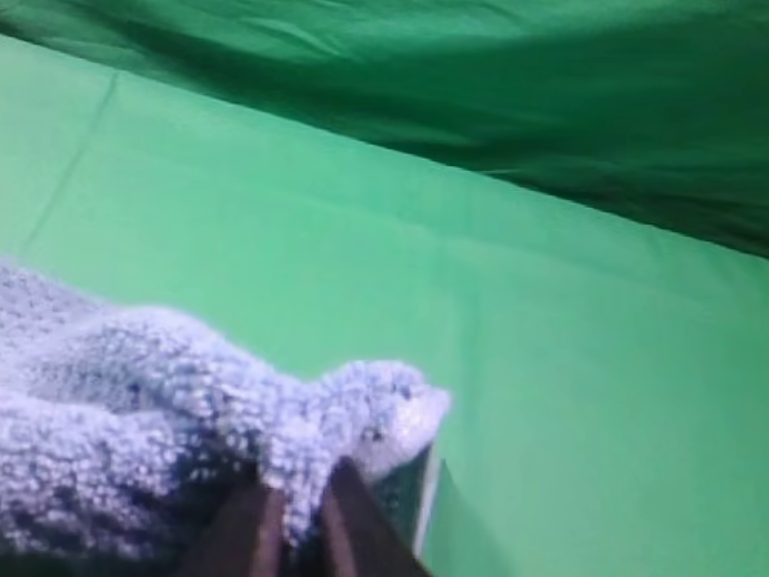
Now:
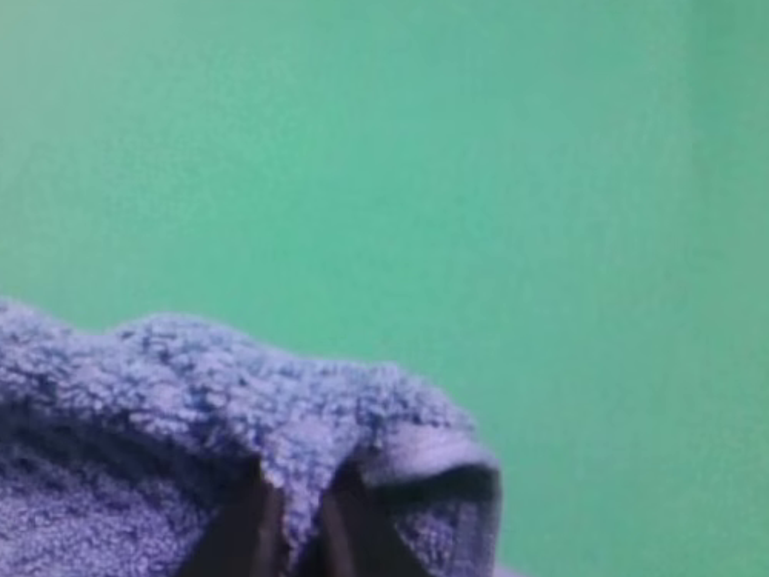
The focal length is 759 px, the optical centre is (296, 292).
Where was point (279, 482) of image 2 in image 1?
on the gripper
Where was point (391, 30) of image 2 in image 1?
hidden
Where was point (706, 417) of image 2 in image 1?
out of view
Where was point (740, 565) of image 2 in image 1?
out of view
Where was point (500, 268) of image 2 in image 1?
out of view
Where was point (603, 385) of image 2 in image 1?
out of view
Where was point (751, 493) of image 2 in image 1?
out of view
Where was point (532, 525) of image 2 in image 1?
out of view
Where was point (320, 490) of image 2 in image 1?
on the gripper
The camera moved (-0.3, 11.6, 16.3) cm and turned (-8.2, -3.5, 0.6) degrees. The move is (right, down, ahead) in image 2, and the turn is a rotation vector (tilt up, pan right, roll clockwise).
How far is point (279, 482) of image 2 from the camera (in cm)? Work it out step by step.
In image 1: it moves with the camera, so can't triangulate
Estimated depth ≈ 10.6 cm
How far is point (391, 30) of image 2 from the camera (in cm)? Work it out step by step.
In image 1: hidden, so can't triangulate
Estimated depth ≈ 22.6 cm
